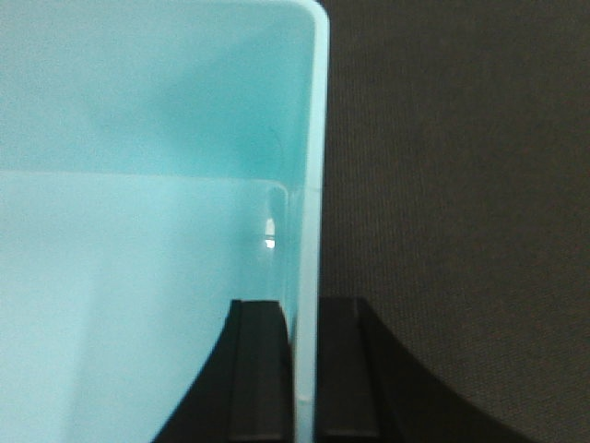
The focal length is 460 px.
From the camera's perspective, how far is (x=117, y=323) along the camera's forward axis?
7.83 inches

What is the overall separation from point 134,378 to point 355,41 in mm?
239

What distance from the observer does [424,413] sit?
7.0 centimetres

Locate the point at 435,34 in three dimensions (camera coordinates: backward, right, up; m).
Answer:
(-0.304, 0.094, 0.114)

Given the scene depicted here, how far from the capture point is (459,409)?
0.071 metres

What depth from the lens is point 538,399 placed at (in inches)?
8.18

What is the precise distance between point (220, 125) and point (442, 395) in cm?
14.6

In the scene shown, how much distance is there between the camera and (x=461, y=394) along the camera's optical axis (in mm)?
211

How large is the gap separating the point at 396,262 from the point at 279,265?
7.0 cm

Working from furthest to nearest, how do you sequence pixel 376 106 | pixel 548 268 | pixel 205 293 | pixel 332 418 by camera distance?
pixel 376 106, pixel 548 268, pixel 205 293, pixel 332 418

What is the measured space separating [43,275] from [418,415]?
0.188 m

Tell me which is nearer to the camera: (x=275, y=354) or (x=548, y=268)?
(x=275, y=354)

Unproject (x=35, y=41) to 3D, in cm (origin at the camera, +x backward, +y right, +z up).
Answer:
(-15.1, -8.5, 5.4)

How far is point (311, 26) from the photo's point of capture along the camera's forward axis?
0.134 metres

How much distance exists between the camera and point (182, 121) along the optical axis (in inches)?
7.61

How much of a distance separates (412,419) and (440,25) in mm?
295

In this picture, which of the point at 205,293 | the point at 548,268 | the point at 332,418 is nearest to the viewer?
the point at 332,418

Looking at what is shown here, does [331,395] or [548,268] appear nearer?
[331,395]

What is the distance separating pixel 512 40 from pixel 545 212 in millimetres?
124

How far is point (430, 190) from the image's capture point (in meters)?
0.254

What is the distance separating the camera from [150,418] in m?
0.188

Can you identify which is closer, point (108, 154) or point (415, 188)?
point (108, 154)

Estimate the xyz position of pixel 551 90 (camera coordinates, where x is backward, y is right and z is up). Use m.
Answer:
(-0.279, 0.156, 0.070)
